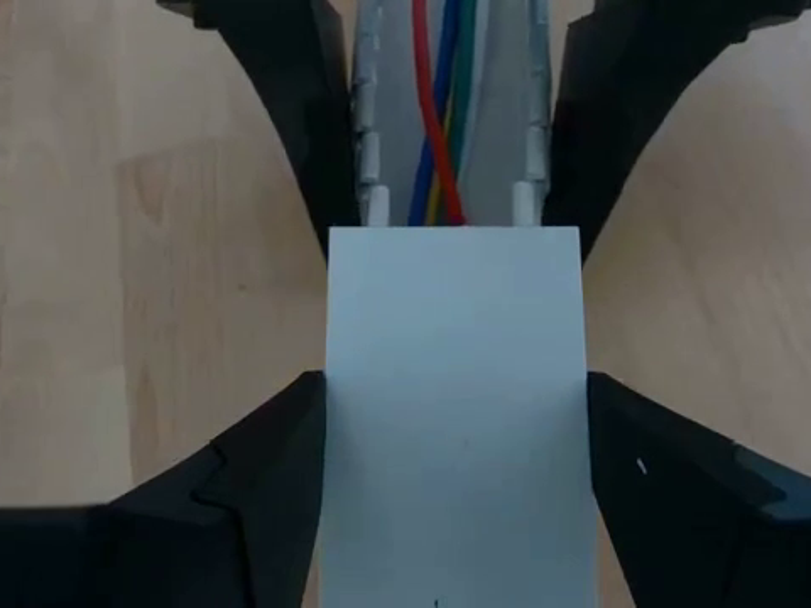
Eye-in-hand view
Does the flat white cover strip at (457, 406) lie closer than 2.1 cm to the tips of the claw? yes
